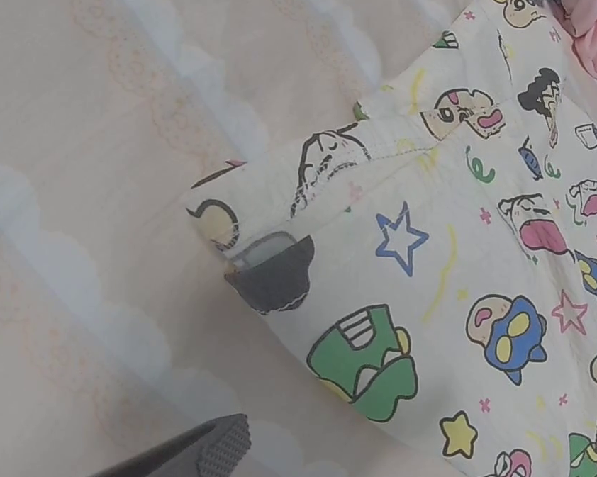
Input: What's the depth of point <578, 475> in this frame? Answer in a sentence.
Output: Judging by eye, point <578, 475> is 16.2 cm from the camera.
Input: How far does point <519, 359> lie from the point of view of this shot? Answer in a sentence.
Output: Point <519, 359> sits 15.7 cm from the camera.
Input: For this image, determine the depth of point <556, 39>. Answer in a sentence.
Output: The range from the camera to point <556, 39> is 21.2 cm.
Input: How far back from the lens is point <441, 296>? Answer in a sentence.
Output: The distance between the lens and point <441, 296> is 14.3 cm.
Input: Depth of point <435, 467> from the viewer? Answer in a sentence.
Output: Looking through the camera, point <435, 467> is about 14.3 cm away.
